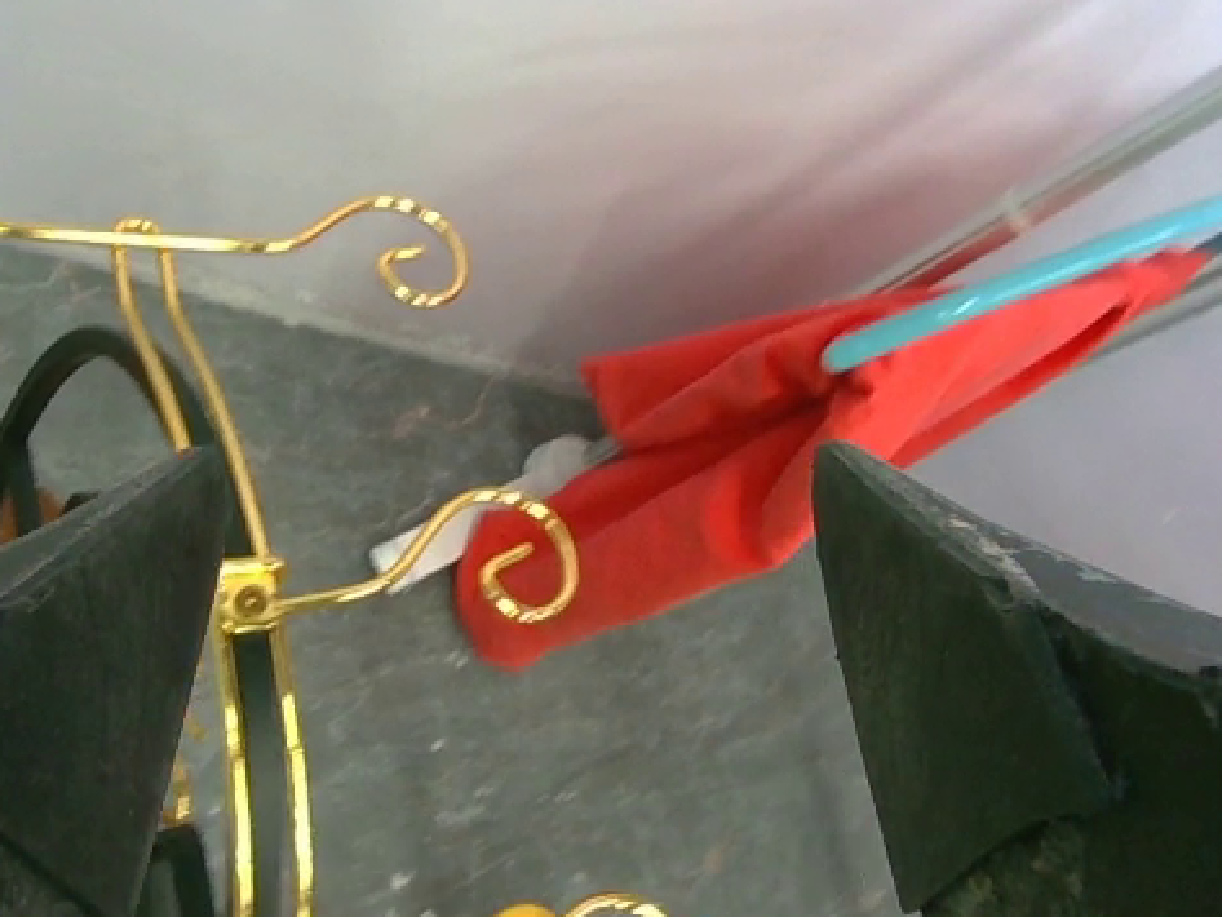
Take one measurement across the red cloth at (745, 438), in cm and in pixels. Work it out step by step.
True size ~ 47.5 cm
Edges: (469, 548), (1205, 257)
Size in pixels = sqrt((1205 - 469)**2 + (548 - 257)**2) = 791 px
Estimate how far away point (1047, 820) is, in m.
0.082
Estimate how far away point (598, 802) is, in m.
0.640
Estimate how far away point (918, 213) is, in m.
0.641
